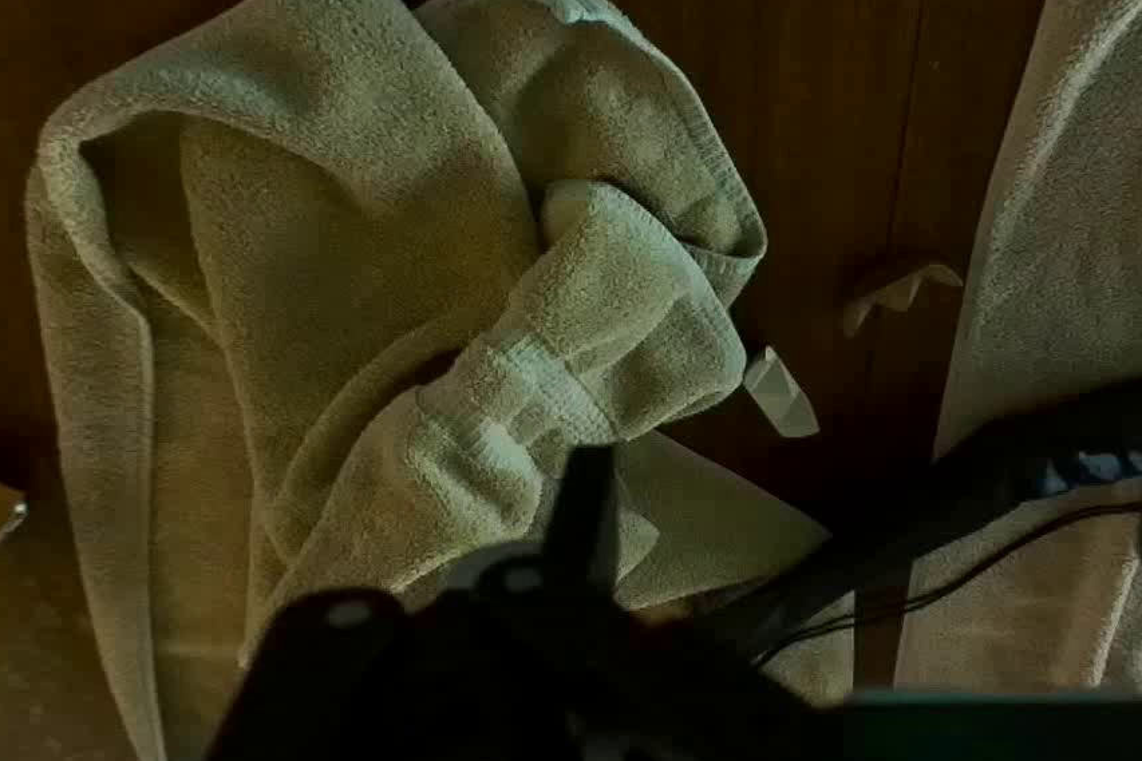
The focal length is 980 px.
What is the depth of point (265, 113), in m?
0.468
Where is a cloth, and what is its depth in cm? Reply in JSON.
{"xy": [399, 234], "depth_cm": 53.5}
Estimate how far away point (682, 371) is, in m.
0.578
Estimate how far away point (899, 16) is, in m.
0.511
